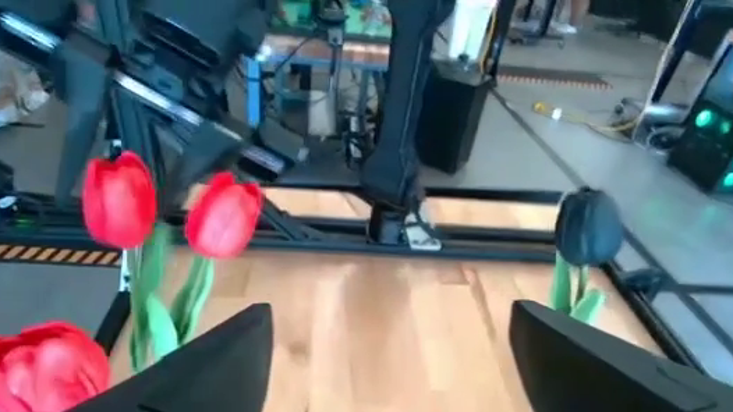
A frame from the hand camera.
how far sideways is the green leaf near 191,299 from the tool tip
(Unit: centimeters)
Left 10.0 centimeters.
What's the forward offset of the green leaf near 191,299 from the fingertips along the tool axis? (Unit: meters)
0.142 meters.
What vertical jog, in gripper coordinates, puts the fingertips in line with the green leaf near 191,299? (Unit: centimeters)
Down 6.7 centimeters.
